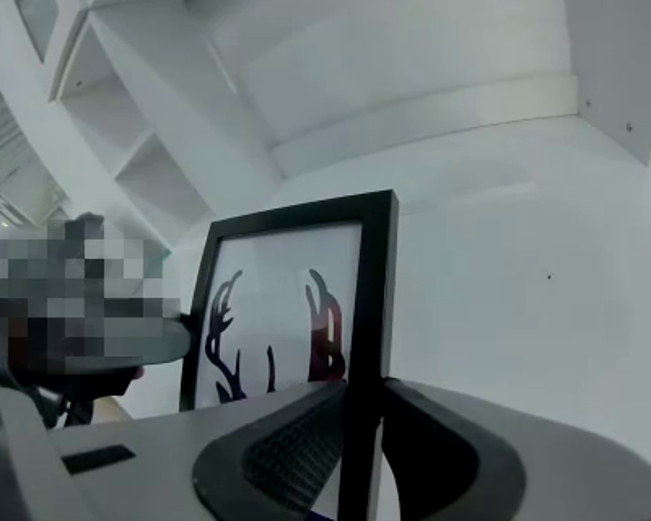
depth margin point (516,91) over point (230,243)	0.150 meters
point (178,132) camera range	0.393 meters
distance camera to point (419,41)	0.339 meters
